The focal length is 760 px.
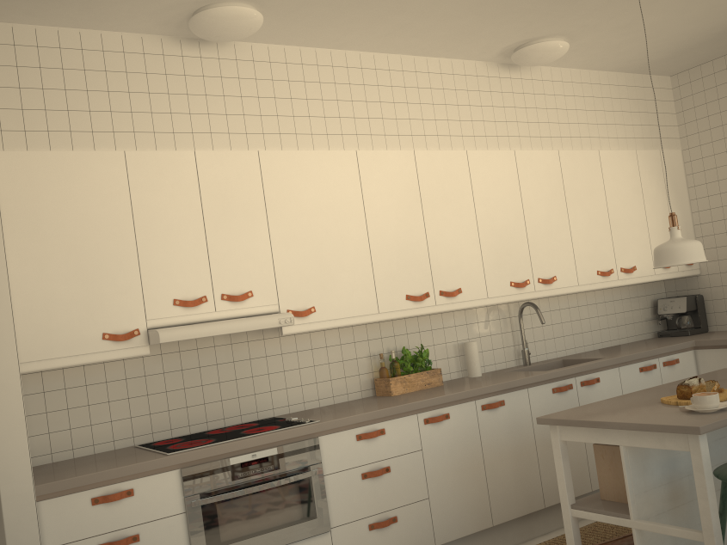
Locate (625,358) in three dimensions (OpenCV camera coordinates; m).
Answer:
(1.66, 0.54, 4.85)

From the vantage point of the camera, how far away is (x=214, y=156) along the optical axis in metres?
3.79

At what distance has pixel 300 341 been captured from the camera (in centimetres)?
429

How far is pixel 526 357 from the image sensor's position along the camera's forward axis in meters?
5.07

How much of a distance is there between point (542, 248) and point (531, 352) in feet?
2.50

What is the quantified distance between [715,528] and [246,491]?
1899 millimetres

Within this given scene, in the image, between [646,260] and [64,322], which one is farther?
[646,260]

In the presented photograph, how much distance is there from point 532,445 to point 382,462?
104 cm

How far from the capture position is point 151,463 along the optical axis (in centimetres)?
319

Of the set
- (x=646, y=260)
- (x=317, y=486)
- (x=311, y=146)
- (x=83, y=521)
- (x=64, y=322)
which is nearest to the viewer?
(x=83, y=521)

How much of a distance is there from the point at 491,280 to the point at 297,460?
1.76 metres

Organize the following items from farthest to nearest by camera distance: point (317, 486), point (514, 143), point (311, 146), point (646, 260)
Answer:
point (646, 260) → point (514, 143) → point (311, 146) → point (317, 486)

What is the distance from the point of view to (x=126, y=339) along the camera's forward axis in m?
3.43

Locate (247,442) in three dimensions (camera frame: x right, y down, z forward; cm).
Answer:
(-53, 77, 343)

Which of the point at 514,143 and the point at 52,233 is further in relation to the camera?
the point at 514,143

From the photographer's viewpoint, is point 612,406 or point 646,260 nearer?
point 612,406

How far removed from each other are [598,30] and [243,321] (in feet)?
9.05

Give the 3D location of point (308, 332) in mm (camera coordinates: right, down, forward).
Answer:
(-313, 340, 4327)

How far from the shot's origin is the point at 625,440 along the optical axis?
302cm

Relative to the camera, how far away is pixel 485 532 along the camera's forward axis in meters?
4.20

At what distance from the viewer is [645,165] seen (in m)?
5.60

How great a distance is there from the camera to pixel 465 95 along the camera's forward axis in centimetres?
475

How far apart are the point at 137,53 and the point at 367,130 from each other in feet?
4.31
